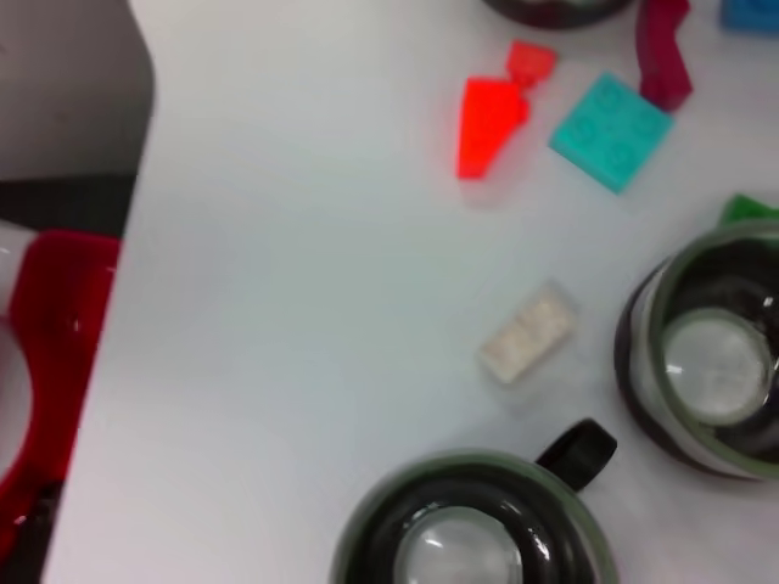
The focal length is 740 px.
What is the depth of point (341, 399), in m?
0.249
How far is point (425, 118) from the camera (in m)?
0.274
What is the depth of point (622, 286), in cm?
26.1
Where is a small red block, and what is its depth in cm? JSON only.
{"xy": [496, 108], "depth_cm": 26.6}
